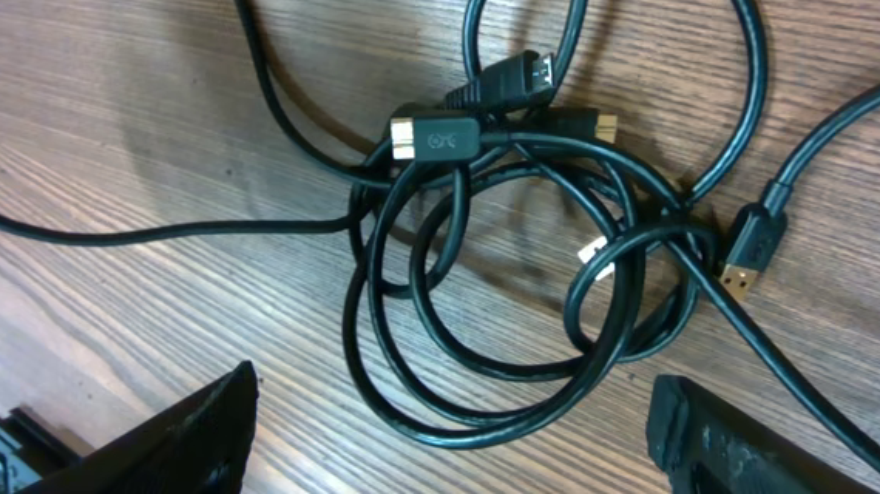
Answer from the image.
[request] What is the forward (approach-axis) distance from the jaw tips to the gold-tipped plug @ x=743, y=247 (centimeters)?
[reply] 6.5
[request] Which way to the gold-tipped plug @ x=743, y=247 from the tool tip, left or right?
[reply] right
